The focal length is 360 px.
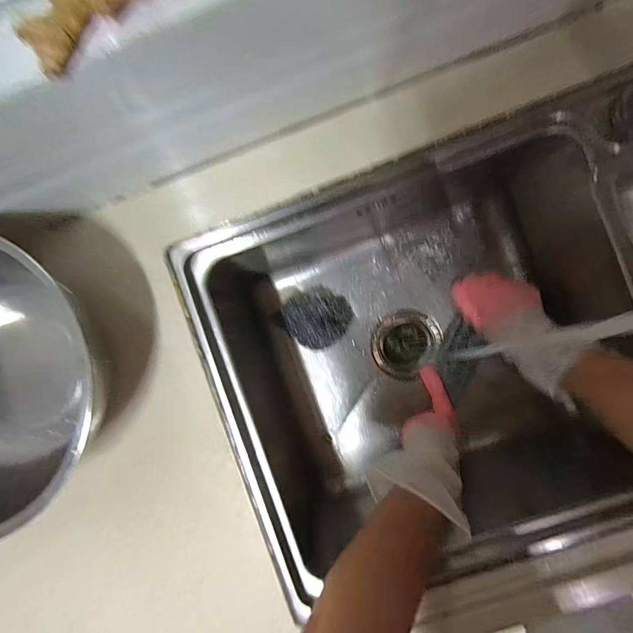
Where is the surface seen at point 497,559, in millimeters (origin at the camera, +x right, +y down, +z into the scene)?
(197, 265, 392)

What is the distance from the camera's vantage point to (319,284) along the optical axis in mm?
576

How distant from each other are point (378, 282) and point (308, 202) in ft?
0.748

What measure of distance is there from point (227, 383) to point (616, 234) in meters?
0.450

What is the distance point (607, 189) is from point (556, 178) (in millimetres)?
57

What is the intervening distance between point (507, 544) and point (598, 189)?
1.302ft

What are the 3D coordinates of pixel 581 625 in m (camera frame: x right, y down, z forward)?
(0.369, 0.430, 0.500)

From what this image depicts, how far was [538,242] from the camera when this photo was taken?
49.9 cm

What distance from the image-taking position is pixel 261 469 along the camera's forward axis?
391mm

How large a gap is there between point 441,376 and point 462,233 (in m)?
0.225

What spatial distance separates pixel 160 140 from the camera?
0.384 m

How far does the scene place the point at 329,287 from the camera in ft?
1.890

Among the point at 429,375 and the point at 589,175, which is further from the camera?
the point at 429,375

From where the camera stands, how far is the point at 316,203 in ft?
1.276

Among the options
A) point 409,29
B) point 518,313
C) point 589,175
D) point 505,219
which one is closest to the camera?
point 409,29

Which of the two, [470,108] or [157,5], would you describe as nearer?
[157,5]

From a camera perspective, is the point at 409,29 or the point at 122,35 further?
the point at 409,29

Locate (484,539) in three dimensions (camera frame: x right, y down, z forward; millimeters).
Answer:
(187, 248, 400)

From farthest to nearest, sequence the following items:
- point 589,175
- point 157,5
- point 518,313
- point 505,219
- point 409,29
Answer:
point 505,219 > point 518,313 > point 589,175 > point 409,29 > point 157,5

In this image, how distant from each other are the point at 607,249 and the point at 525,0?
25.6cm

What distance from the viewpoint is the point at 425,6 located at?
0.301 m

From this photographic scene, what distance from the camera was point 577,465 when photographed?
54.8 centimetres

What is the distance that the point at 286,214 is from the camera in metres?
0.389
